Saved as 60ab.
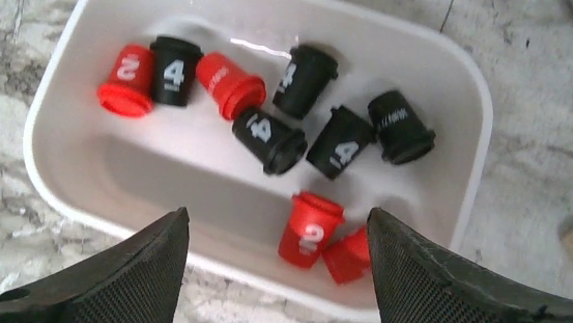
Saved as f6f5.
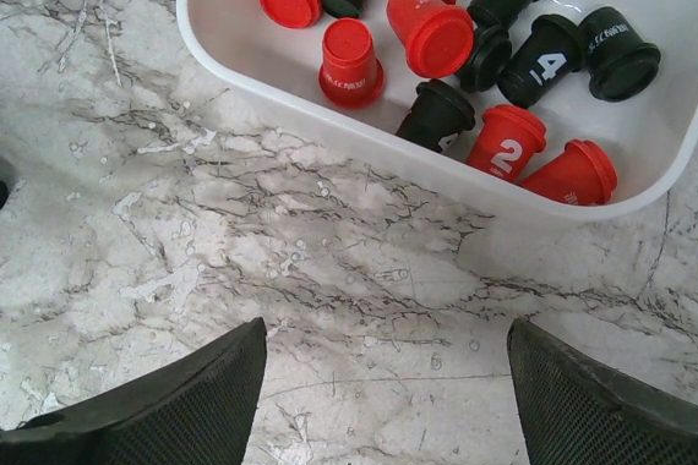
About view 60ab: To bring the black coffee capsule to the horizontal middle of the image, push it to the left.
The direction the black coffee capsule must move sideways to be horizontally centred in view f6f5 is left.
